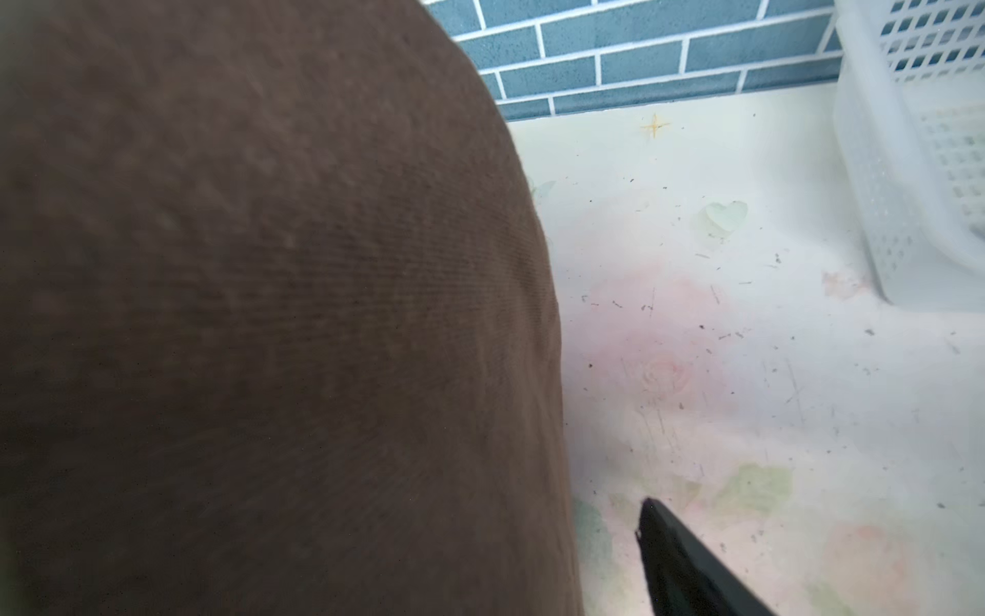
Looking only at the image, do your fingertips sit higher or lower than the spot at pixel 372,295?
lower
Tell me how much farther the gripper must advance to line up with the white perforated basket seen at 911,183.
13.2 cm
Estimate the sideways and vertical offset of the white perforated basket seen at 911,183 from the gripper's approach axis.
right: 22.3 cm; up: 6.5 cm
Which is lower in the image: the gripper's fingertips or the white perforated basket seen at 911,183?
the gripper's fingertips
